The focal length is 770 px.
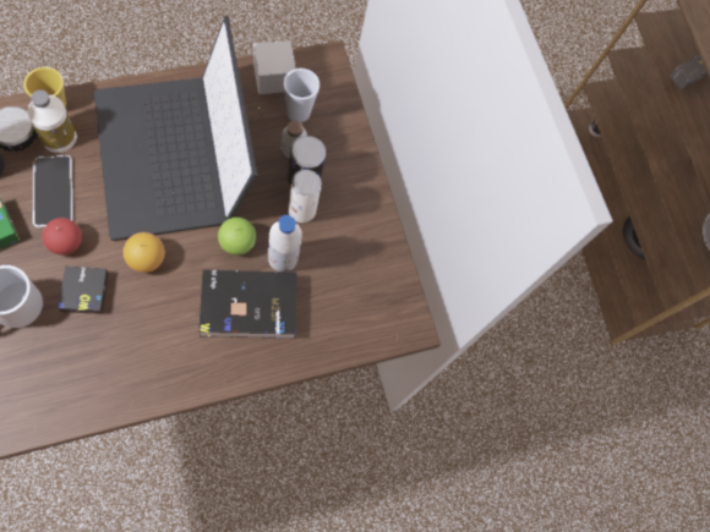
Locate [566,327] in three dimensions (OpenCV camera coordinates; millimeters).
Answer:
(656, 189, 2420)

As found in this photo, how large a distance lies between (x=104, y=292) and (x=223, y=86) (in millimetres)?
440

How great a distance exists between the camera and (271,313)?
1.41 metres

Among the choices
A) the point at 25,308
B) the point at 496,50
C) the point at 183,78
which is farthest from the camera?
the point at 183,78

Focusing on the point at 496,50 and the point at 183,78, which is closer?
the point at 496,50

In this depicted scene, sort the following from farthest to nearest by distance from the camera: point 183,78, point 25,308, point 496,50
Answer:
point 183,78, point 25,308, point 496,50

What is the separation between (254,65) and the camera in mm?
1606

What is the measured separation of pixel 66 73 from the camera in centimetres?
249.1

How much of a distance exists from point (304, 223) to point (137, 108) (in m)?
0.41

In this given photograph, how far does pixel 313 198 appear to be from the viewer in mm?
1406

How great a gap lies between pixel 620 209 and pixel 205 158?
1413mm

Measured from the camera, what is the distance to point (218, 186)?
4.909 ft

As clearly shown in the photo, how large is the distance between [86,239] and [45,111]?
24.3cm

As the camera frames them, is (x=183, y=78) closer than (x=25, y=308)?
No

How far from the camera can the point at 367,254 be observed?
4.927 feet

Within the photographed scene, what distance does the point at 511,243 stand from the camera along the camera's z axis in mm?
1159

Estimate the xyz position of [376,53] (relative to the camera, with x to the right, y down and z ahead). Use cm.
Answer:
(4.5, -44.7, 160.1)

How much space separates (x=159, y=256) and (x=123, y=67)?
1.36m

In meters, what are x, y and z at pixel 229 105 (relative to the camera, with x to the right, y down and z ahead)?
(-0.231, -0.295, 1.403)

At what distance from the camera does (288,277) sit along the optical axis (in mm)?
1434

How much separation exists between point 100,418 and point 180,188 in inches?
17.66

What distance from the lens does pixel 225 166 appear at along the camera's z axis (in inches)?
57.13
